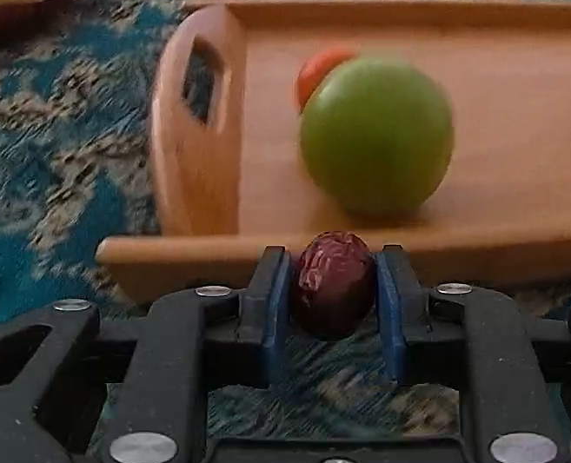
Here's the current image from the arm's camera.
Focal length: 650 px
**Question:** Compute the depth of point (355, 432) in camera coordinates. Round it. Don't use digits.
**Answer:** eighteen centimetres

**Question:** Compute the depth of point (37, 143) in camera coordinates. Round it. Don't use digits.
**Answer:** thirty-one centimetres

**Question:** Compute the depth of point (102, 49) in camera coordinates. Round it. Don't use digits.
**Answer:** thirty-nine centimetres

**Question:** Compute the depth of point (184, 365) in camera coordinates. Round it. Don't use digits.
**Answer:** eight centimetres

